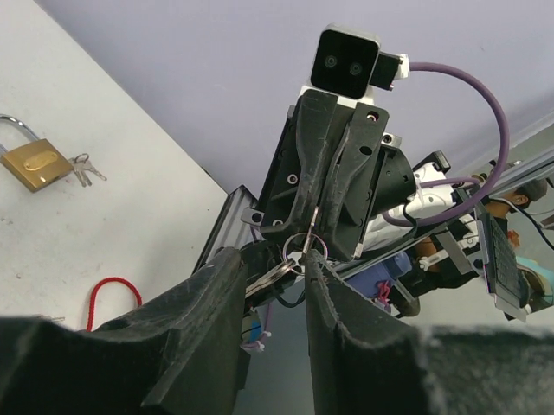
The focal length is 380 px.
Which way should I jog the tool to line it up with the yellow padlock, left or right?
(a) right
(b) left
b
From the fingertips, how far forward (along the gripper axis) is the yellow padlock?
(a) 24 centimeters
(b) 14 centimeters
a
